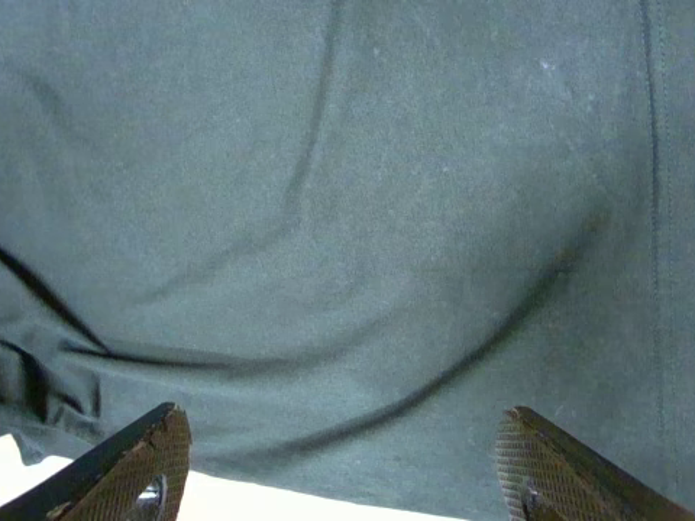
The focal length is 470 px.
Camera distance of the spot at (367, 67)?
Approximately 23.2 cm.

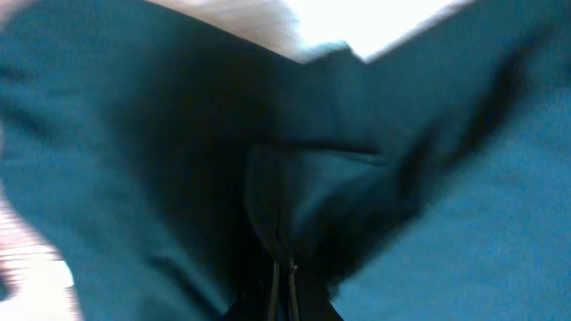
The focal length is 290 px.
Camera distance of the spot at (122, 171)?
Approximately 20.7 cm.

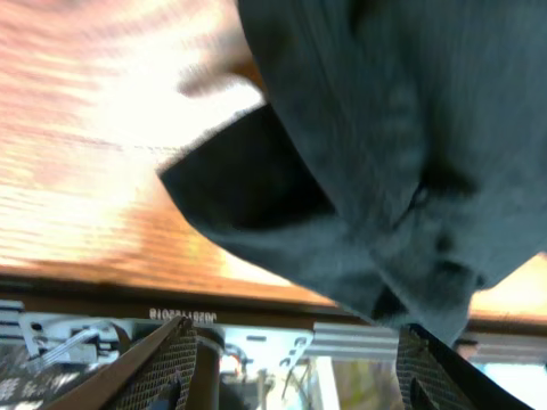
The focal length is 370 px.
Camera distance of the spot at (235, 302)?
Approximately 29.4 cm.

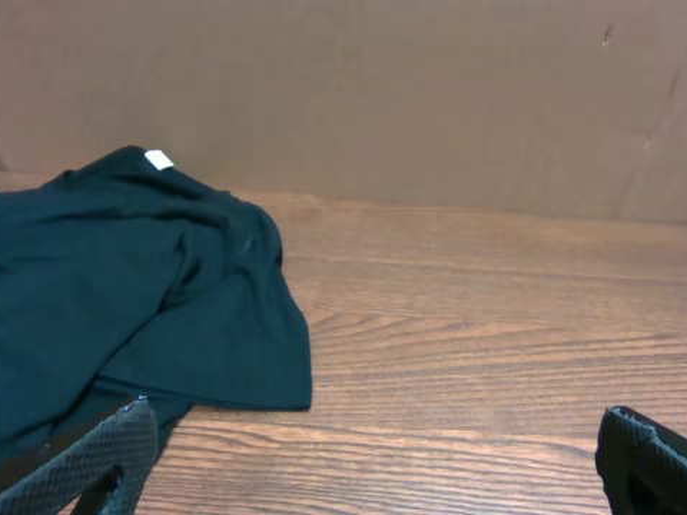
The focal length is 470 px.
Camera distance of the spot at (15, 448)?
Approximately 27.0 cm.

